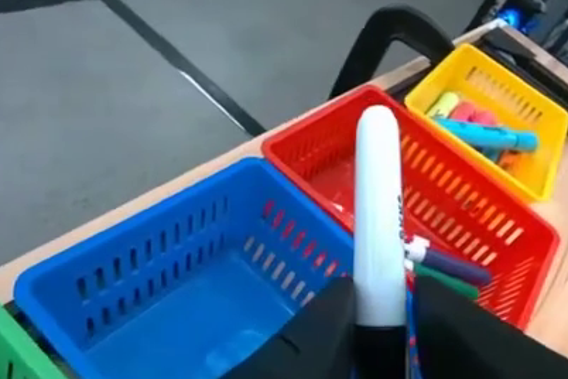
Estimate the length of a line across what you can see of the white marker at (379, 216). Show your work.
True size ≈ 1.1 cm
Edges: (354, 217), (401, 216)
Apparent size = √((401 - 354)² + (217 - 216)²) = 47 px
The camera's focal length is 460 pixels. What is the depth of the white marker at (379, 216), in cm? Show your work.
Distance = focal length × true size / apparent size = 460 × 1.1 / 47 = 10.8 cm
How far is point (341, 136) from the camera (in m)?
0.291
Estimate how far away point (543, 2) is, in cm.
203.8
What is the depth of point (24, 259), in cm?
19.7
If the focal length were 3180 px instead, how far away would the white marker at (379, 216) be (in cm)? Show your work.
Distance = focal length × true size / apparent size = 3180 × 1.1 / 47 = 74.4 cm
